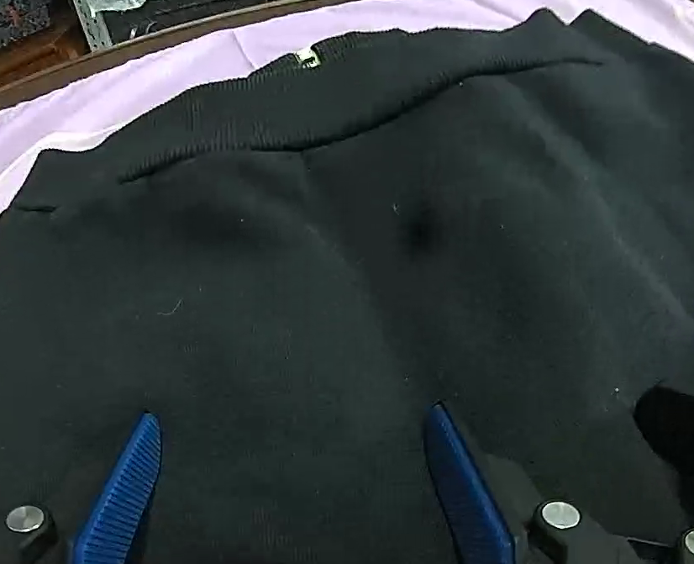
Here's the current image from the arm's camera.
Prompt: Check whether the distance from the camera to point x=457, y=182 exceeds 0.07 m.
Response: yep

Prompt: Based on this photo, what's the distance between point x=256, y=354 and point x=457, y=182?
Response: 0.076 m

Prompt: For this photo, is point x=256, y=354 or point x=167, y=71 closer to the camera?
Response: Closer: point x=256, y=354

Prompt: Tell me if point x=655, y=109 is beyond 0.4 m from the camera.
Response: nope

Prompt: Depth reading at point x=639, y=74?
Response: Looks like 0.195 m.

Prompt: I wonder if point x=628, y=123 is further away from the camera than point x=631, y=23.
Response: nope

